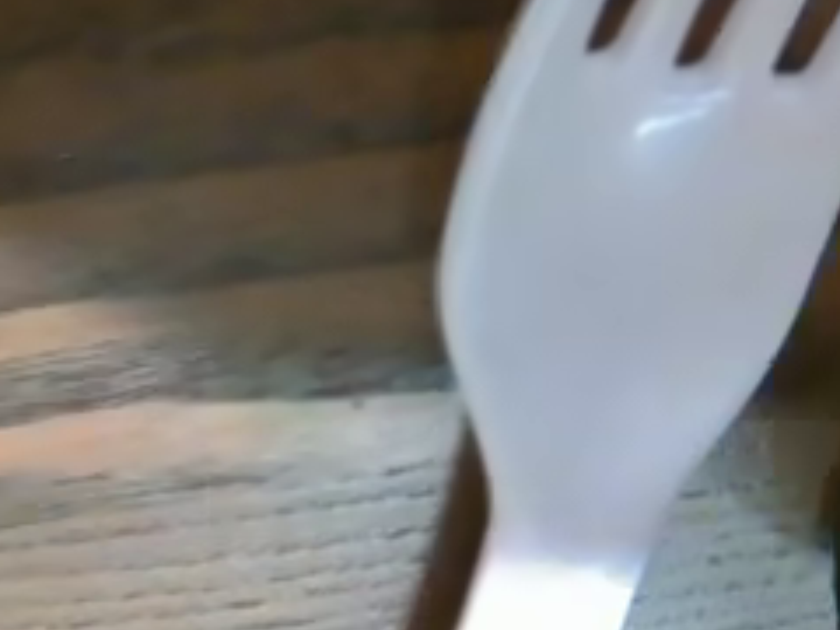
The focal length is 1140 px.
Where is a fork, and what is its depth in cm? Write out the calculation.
Pixel: (656, 173)
Endpoints: (470, 145), (804, 289)
Size in pixels = sqrt((804 - 470)**2 + (289 - 145)**2) = 364 px
Real size ~ 2.7 cm
Distance from the camera = focal length * real size / size in pixels = 1140 * 2.7 / 364 = 8.5 cm
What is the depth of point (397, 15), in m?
0.076
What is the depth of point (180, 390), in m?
0.093
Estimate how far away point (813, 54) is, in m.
0.075
